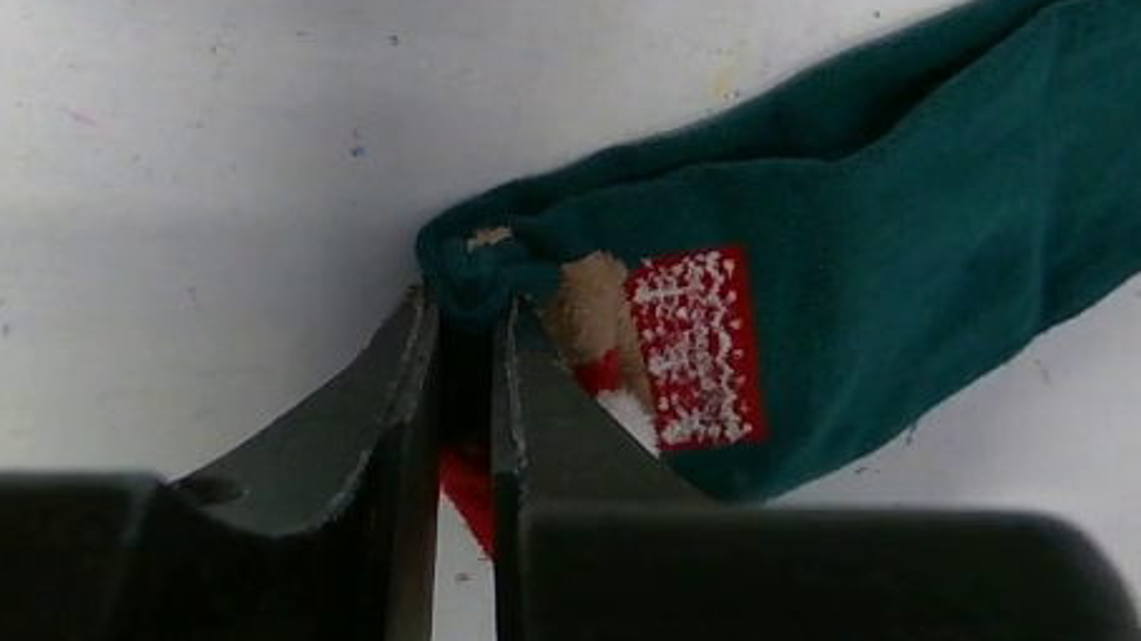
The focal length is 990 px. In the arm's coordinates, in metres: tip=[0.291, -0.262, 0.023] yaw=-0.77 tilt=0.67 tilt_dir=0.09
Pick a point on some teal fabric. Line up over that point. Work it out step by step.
Teal fabric: pixel (951, 187)
Going straight down, the gripper lands at: (439, 275)
Offset right in the image: about 0.098 m
Offset up in the image: about 0.004 m
Image right, in the arm's axes = (cos(yaw), sin(yaw)) = (cos(-0.77), sin(-0.77)) = (0.718, -0.696)
Image up, in the arm's axes = (-sin(yaw), cos(yaw)) = (0.696, 0.718)
Move = offset right * image right + offset up * image up = 0.098 * (0.718, -0.696) + 0.004 * (0.696, 0.718) = (0.073, -0.065) m
New position = tip + move = (0.291, -0.262) + (0.073, -0.065) = (0.364, -0.327) m
Length of the move = sqrt(0.073^2 + (-0.065)^2) = 0.098 m
Already lined up (within 0.02 m)? 0.098 >= 0.02, so no
